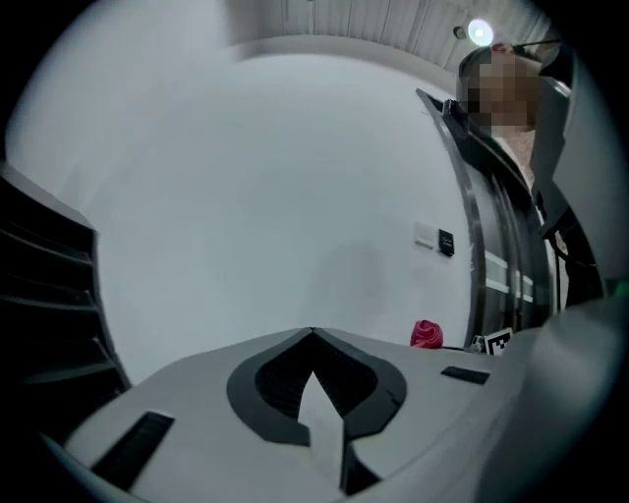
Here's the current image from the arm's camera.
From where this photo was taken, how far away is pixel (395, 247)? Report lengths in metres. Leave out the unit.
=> 0.459
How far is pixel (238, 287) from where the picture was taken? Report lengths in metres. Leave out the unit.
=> 0.378
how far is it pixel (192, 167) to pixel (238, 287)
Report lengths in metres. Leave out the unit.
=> 0.557
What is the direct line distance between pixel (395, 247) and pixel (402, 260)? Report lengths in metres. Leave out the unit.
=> 0.051
